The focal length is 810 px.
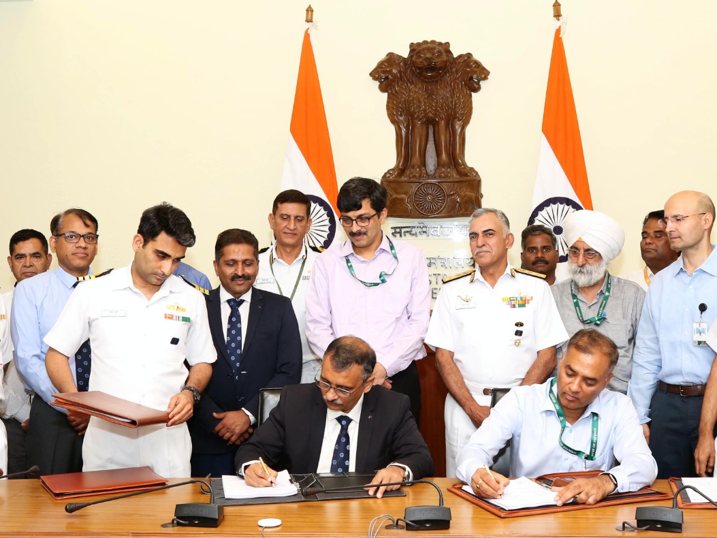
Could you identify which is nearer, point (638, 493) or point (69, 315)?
point (638, 493)

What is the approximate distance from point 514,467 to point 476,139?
323 centimetres

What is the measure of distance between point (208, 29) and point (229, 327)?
2.93m

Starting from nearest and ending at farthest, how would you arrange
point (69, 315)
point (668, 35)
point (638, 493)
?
point (638, 493) < point (69, 315) < point (668, 35)

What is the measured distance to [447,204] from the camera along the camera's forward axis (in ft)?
18.5

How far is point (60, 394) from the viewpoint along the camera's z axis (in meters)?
2.98

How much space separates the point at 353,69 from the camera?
585 cm

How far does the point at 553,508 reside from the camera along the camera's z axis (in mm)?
2483

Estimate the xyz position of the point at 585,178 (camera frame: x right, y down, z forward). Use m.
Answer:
(1.56, -0.62, 5.49)

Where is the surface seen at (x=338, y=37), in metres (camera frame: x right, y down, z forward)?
(-0.14, -1.66, 5.85)

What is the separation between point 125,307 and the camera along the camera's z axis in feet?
11.0

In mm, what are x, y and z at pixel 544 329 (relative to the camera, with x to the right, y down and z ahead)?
(871, 286, 3753)

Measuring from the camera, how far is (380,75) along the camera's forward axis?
5726 millimetres

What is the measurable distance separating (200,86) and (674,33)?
3395 mm

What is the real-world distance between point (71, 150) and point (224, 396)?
10.1ft

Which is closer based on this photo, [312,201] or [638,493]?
[638,493]

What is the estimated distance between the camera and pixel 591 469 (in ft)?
9.61

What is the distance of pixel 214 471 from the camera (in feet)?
12.5

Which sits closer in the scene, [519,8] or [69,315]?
[69,315]

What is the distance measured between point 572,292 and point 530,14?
8.47ft

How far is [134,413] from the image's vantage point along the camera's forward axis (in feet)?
9.18

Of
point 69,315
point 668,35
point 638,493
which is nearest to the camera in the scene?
point 638,493

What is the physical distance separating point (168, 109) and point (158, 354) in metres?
3.12
